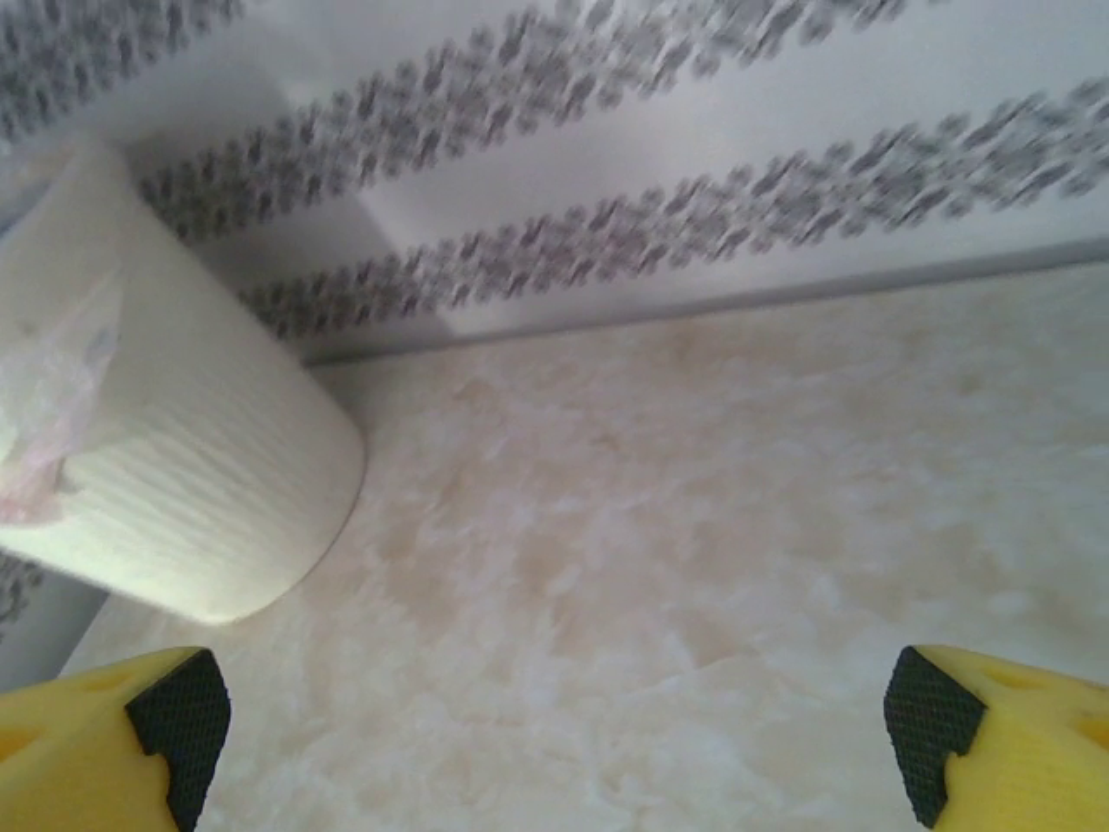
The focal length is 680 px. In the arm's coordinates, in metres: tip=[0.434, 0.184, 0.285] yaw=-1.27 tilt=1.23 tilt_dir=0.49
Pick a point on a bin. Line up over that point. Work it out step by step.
Bin: pixel (175, 470)
Spot straight below the gripper: below the image
Offset right in the image ≈ -0.320 m
Offset up in the image ≈ 0.224 m
Image right, in the arm's axes = (cos(yaw), sin(yaw)) = (cos(-1.27), sin(-1.27)) = (0.296, -0.955)
Image up, in the arm's axes = (-sin(yaw), cos(yaw)) = (0.955, 0.296)
Move = offset right × image right + offset up × image up = -0.320 × (0.296, -0.955) + 0.224 × (0.955, 0.296) = (0.119, 0.372) m
Goal = tip + move = (0.434, 0.184) + (0.119, 0.372) = (0.553, 0.556) m
Distance to move = √(0.119² + 0.372²) = 0.391 m
Lined up before moving (within 0.02 m)? 0.391 ≥ 0.02, so no
